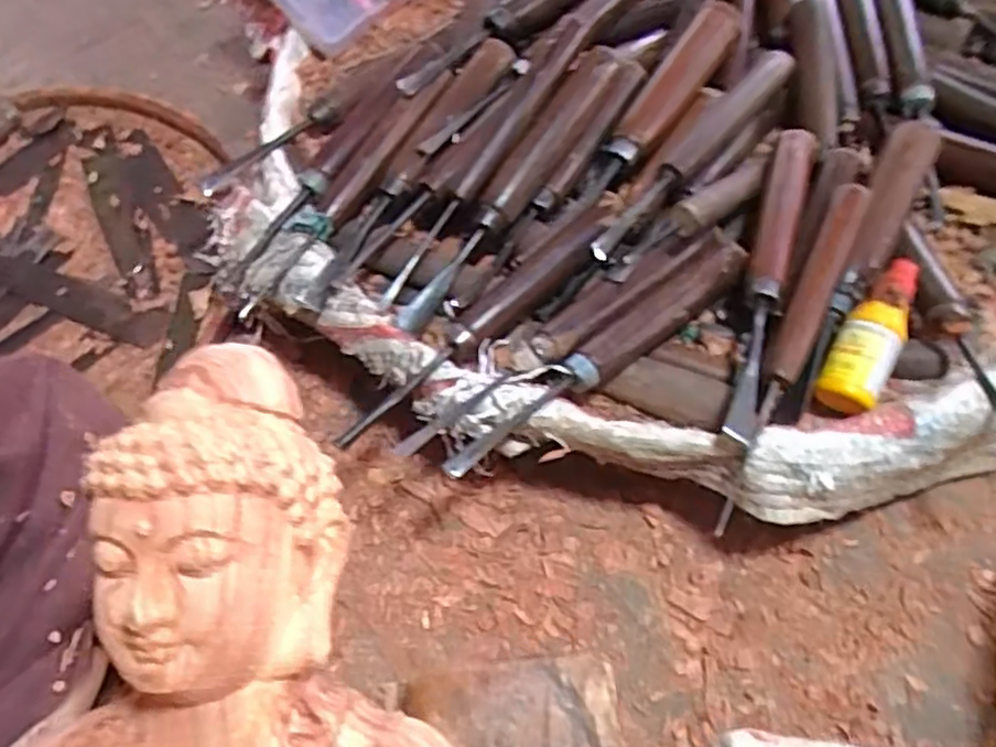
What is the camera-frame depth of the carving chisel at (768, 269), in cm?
33.3
